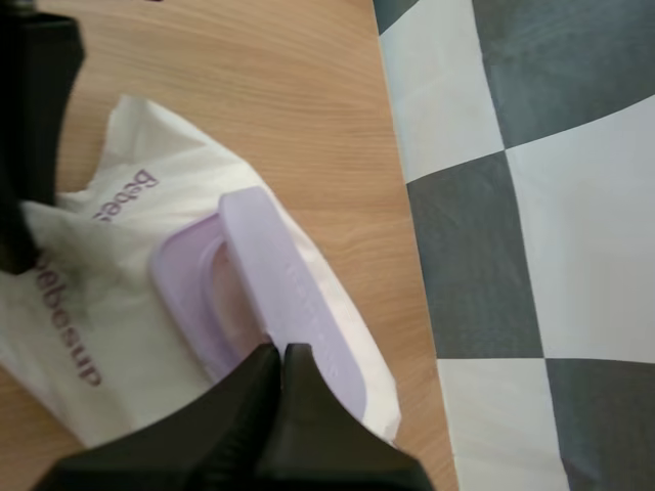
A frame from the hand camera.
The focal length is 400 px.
The distance between the lens and the spot at pixel x=509, y=211 is 29 cm.
The camera is separated from the spot at pixel x=423, y=39 by 34 cm.
Measured point to point, the spot at pixel x=234, y=343 and the spot at pixel x=80, y=263 are 6 cm apart.
The spot at pixel x=63, y=28 is at a depth of 10 cm.
The scene depth at the spot at pixel x=35, y=326 is 13 cm.
The camera sees the spot at pixel x=234, y=343 at a depth of 13 cm.
Checking the spot at pixel x=80, y=263 against the spot at pixel x=520, y=131, the farther from the camera turns out to be the spot at pixel x=520, y=131.
Measured in 3D, the distance from the spot at pixel x=520, y=131 to the spot at pixel x=423, y=39 is 12 cm.
